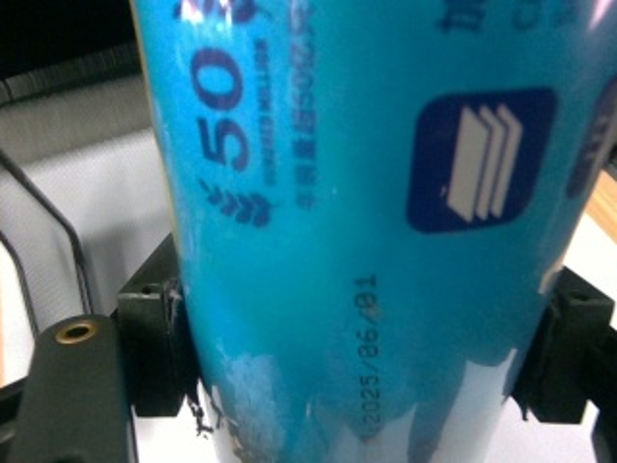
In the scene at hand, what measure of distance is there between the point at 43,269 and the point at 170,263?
0.35 metres

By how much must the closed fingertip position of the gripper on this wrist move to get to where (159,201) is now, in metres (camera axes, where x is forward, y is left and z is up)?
(0.282, 0.148, 0.035)

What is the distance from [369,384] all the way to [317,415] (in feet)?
0.03

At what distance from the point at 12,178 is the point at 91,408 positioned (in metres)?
0.46

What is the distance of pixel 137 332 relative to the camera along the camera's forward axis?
7.2 cm

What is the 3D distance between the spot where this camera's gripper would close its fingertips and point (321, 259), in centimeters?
6.4

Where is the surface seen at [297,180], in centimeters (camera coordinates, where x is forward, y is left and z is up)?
(4.4, 0.1, 0.5)

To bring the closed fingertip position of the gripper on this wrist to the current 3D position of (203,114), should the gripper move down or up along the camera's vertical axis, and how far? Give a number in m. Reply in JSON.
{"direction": "up", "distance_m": 0.019}

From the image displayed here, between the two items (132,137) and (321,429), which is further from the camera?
(132,137)

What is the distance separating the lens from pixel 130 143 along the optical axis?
430mm

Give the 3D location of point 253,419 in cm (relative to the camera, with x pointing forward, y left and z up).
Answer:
(6.7, 0.9, -3.0)

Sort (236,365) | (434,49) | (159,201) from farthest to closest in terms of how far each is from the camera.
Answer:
(159,201) > (236,365) > (434,49)

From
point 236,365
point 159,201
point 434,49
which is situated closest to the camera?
point 434,49

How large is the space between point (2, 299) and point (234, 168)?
1.292ft

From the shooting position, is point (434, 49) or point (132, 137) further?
point (132, 137)

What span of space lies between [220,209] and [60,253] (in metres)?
0.38

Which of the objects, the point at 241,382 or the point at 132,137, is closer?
the point at 241,382

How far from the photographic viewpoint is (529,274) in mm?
56

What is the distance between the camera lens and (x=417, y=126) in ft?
0.13

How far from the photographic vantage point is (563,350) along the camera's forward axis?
73mm

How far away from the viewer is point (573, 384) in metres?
0.07

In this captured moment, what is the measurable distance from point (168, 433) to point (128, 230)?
18.0 centimetres

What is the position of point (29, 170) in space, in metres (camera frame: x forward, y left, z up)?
(0.418, 0.283, 0.062)

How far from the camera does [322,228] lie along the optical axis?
0.153 ft

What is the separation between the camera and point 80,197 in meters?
0.40

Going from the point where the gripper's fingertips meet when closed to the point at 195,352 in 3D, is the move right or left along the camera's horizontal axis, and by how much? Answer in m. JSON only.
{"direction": "left", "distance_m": 0.027}

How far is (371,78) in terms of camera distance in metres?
0.04
